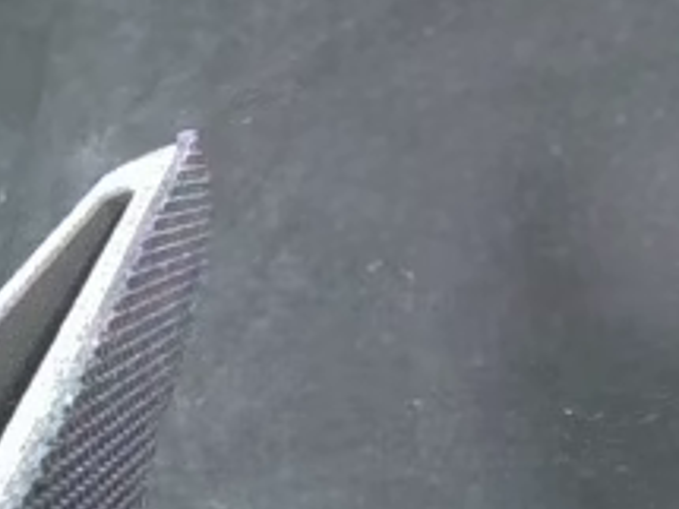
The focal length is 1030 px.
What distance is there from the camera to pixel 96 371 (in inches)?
4.03

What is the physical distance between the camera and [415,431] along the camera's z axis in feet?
0.640

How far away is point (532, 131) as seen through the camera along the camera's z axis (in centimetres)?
21.1

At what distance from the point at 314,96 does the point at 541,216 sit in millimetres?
55

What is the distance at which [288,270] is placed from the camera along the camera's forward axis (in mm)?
210

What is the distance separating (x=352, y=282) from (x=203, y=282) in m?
0.030

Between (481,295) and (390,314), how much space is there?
1.8 cm

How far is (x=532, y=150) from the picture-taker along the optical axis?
210 mm

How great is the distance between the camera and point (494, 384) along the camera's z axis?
19.5cm

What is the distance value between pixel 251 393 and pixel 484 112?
7.4 cm

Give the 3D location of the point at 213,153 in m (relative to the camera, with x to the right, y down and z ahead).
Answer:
(-0.025, -0.021, 0.221)

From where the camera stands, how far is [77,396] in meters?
0.098

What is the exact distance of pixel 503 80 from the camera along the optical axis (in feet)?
0.708

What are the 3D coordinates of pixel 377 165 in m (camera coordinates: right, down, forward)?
(0.008, -0.018, 0.214)

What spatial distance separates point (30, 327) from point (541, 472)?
11.2 cm

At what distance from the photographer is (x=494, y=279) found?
0.202 m

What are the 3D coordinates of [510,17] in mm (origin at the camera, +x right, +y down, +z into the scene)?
(38, -52, 221)
